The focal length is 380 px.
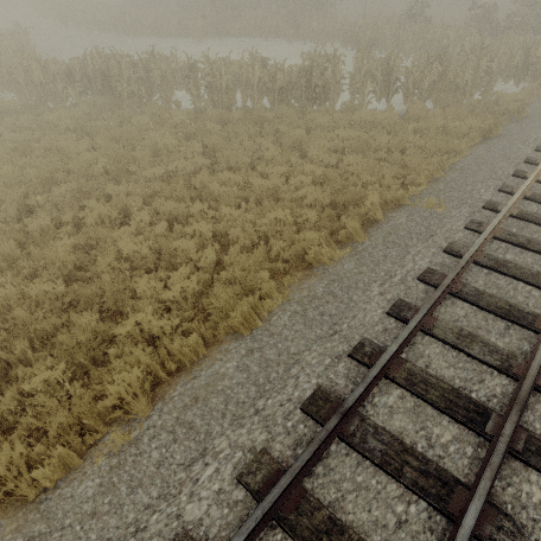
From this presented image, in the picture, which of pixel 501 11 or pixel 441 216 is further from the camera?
pixel 501 11

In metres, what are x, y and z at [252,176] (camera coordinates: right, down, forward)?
(-0.44, -2.45, 10.04)

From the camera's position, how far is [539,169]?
344 inches

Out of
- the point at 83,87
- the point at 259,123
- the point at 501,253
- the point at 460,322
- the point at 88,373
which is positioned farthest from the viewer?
the point at 83,87

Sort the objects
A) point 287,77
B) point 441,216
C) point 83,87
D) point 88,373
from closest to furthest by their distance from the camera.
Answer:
1. point 88,373
2. point 441,216
3. point 287,77
4. point 83,87

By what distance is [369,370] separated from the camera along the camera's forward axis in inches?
182

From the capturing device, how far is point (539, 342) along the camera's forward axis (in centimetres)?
495

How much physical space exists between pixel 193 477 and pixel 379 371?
2416 millimetres

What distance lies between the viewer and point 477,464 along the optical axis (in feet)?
12.7

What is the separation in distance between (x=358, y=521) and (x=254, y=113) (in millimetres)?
13613

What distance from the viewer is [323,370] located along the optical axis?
495 cm

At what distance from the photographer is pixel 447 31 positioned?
2210 centimetres

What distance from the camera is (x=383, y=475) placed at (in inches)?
152

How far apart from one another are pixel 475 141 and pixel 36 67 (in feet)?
54.2

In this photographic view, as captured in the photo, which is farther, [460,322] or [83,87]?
[83,87]

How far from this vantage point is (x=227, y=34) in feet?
106

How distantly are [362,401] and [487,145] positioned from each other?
1034 cm

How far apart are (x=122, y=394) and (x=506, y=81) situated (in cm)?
2190

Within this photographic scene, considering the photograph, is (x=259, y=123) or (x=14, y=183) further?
(x=259, y=123)

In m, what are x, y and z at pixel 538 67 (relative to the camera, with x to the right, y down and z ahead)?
(13.06, -9.90, 17.62)

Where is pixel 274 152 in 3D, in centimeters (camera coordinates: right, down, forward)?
(16, -345, 1125)

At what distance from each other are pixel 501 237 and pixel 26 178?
455 inches
